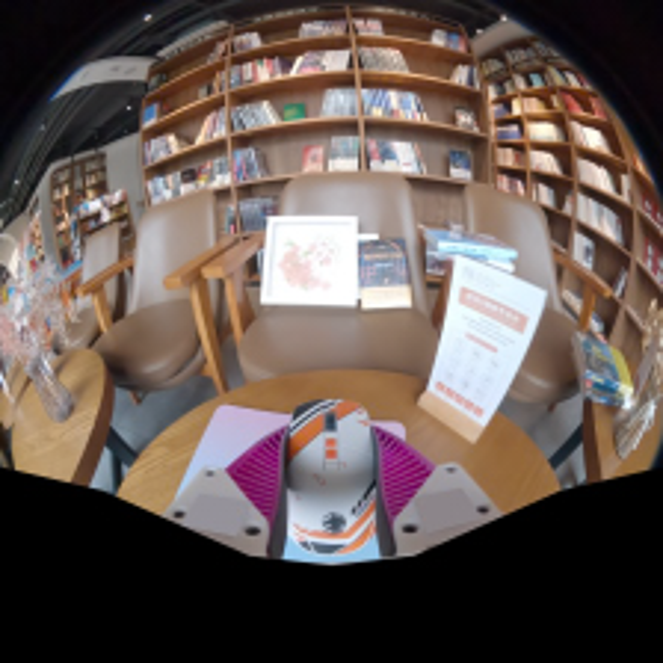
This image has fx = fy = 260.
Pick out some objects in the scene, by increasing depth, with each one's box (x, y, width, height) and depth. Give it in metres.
white sign with stand: [420, 258, 128, 183], 0.221 m
brown leather chair: [465, 184, 145, 221], 0.466 m
brown leather chair: [201, 172, 237, 210], 0.633 m
brown leather chair: [80, 189, 154, 205], 0.640 m
dark blue book: [358, 237, 53, 71], 0.743 m
white framed picture: [260, 216, 98, 92], 0.777 m
dark blue book: [450, 151, 21, 30], 1.304 m

